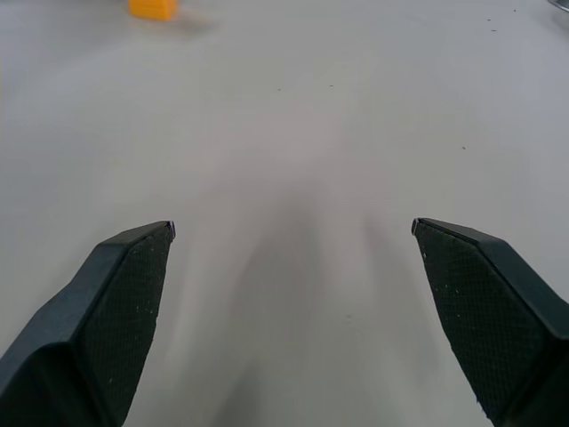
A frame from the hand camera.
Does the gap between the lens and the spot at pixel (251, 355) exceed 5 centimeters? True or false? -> True.
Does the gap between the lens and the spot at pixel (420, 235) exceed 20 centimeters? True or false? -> False.
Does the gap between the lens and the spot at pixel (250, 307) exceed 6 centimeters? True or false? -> True.
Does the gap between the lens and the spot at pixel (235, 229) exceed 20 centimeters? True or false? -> False.
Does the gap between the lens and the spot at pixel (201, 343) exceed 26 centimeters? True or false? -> False.
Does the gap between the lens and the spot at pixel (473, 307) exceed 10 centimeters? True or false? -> False.
